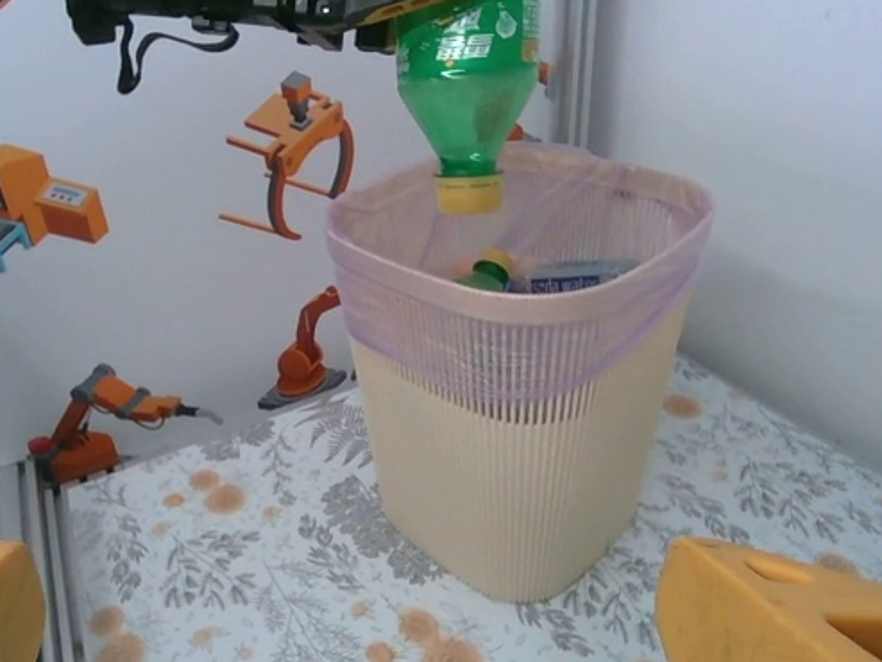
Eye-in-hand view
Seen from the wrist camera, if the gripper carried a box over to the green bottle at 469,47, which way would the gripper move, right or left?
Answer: right
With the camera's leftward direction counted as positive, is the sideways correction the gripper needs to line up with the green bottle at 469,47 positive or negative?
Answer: negative
